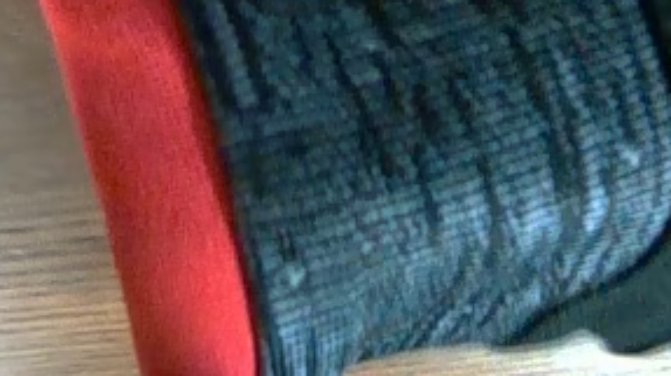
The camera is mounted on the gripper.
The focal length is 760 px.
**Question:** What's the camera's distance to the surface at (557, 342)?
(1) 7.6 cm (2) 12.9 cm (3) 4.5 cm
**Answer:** (2) 12.9 cm

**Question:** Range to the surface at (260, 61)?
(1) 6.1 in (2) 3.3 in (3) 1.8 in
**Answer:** (2) 3.3 in

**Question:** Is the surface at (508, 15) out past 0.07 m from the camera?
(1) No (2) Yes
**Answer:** (2) Yes

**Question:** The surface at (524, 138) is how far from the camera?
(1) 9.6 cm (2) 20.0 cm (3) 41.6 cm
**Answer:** (1) 9.6 cm

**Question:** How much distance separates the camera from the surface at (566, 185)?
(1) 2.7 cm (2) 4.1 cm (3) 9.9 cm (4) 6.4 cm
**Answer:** (3) 9.9 cm

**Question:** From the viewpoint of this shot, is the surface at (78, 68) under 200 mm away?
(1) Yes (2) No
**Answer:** (1) Yes

